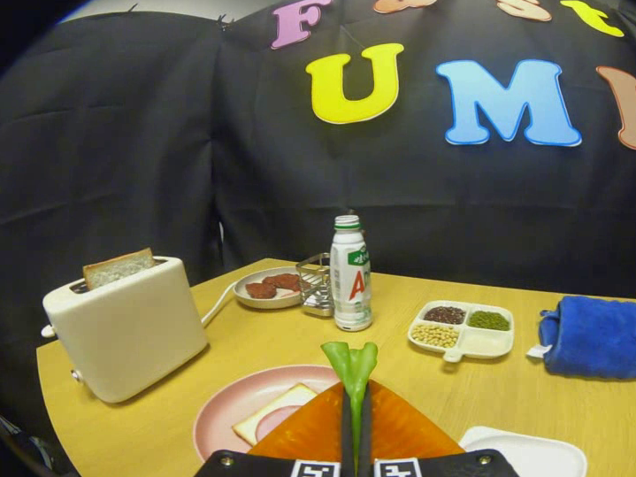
Point to a boxy cream toaster.
x=126, y=328
distance from camera to point x=536, y=364? Report lengths in centimetres.
Approximately 26 cm
